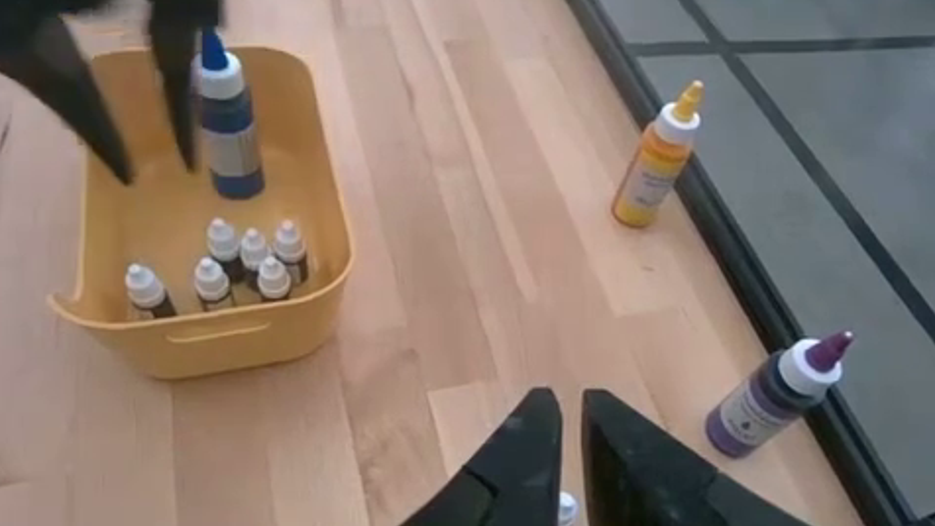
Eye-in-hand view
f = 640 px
**Question:** Report fingertip-to-taller blue bottle located at (x=228, y=120) range. Measure in centimeters.
**Answer:** 35.4 centimeters

